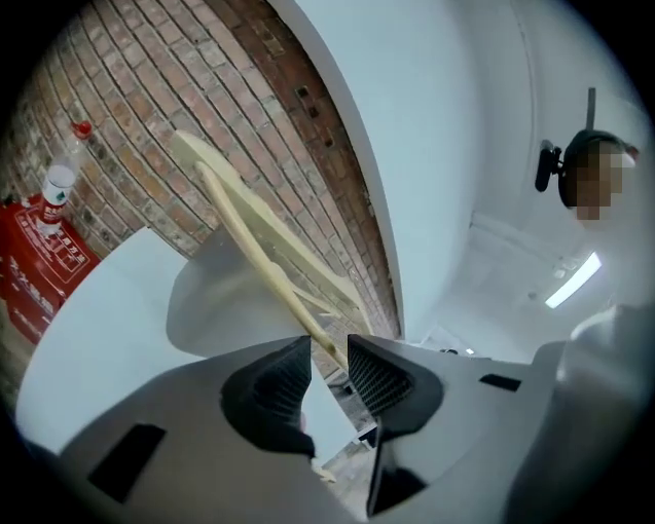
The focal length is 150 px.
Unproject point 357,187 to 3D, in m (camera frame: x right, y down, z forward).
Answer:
(0.129, -0.324, 0.629)

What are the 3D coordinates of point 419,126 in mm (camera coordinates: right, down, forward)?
(377, -558, 462)

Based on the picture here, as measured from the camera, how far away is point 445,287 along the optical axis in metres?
2.247

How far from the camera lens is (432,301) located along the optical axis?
6.912 ft

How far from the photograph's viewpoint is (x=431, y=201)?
75.7cm

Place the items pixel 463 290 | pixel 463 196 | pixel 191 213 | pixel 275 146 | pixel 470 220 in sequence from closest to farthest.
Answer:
pixel 191 213 < pixel 275 146 < pixel 463 196 < pixel 470 220 < pixel 463 290

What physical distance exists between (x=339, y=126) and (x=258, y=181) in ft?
1.164

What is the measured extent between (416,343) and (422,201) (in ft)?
9.219

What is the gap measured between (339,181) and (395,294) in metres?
1.074

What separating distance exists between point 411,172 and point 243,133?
644mm

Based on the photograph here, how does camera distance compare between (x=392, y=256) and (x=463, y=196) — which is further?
(x=463, y=196)

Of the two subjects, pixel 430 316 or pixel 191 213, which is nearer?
pixel 191 213

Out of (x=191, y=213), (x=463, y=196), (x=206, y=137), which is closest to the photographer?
(x=206, y=137)

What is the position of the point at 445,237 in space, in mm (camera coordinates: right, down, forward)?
(1026, -209, 1153)

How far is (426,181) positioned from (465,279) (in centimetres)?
294.3

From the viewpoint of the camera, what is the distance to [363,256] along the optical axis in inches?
34.23

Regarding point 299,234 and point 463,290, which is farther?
point 463,290

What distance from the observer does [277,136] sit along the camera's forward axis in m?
0.387

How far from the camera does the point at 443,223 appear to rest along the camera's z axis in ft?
3.262

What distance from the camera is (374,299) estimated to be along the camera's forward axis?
1.214 metres

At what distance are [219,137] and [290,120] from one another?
8.62 inches

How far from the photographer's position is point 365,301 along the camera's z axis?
1145 mm

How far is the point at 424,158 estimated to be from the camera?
1.843 feet
